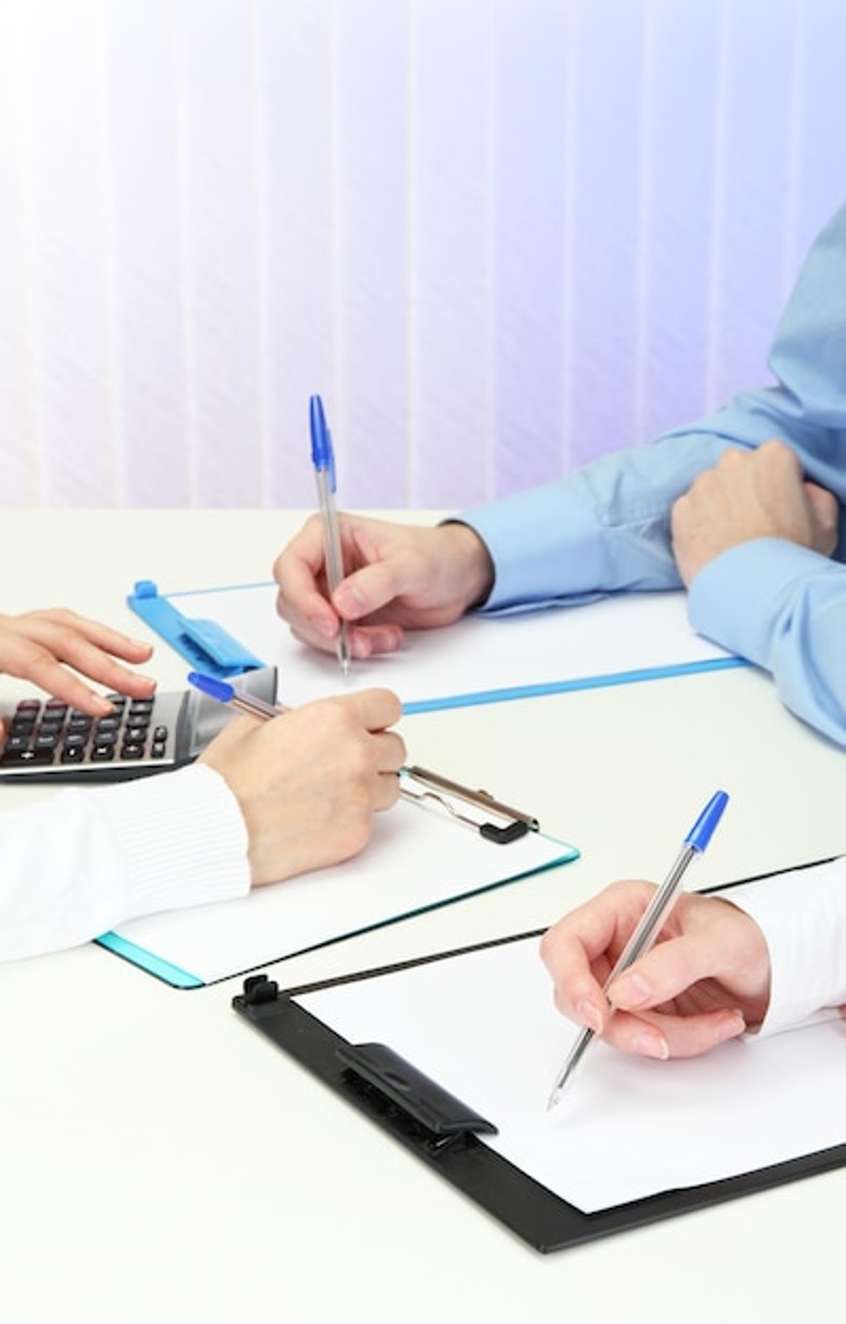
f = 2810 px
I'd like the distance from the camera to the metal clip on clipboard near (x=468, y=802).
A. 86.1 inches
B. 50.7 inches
B

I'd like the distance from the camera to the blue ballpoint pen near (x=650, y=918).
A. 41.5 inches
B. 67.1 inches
A

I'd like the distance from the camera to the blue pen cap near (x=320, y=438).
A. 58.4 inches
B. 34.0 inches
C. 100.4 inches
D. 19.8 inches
A

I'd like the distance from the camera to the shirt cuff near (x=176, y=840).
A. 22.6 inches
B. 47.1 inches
B

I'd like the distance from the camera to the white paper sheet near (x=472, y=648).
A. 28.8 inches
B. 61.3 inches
B

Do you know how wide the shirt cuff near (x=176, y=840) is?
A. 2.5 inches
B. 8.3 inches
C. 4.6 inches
A

